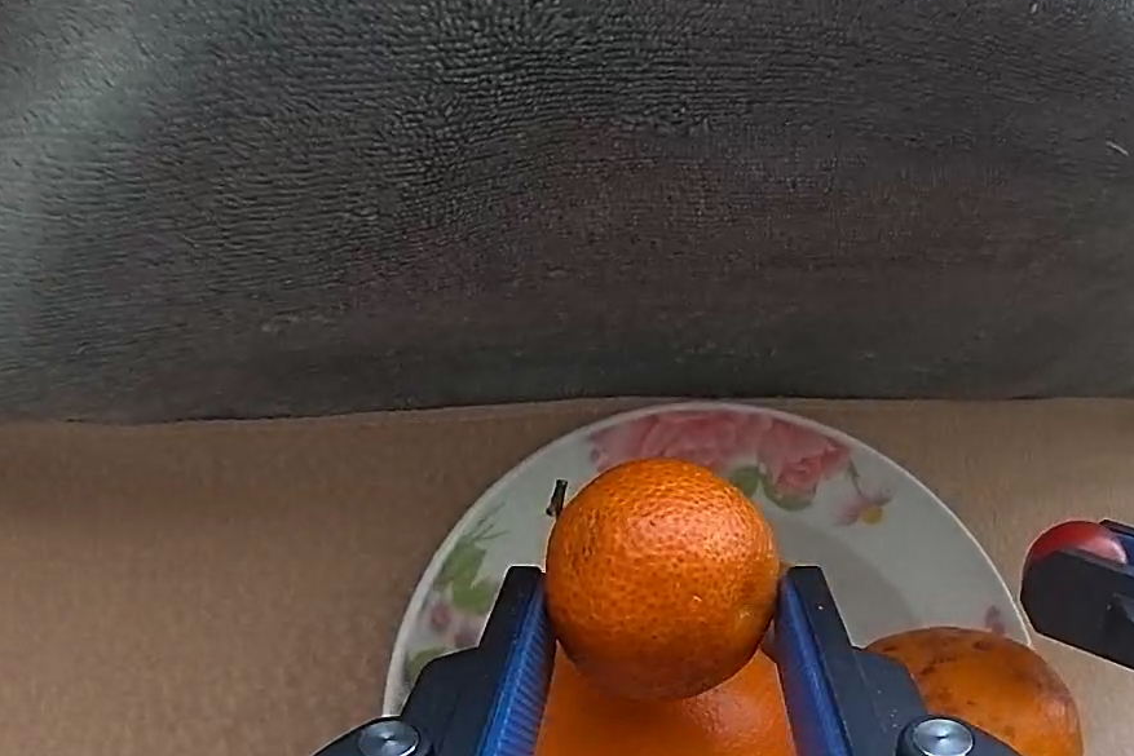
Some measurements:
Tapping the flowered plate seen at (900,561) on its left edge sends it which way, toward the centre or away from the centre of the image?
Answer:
away from the centre
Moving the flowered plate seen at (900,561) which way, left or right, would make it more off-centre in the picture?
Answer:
right
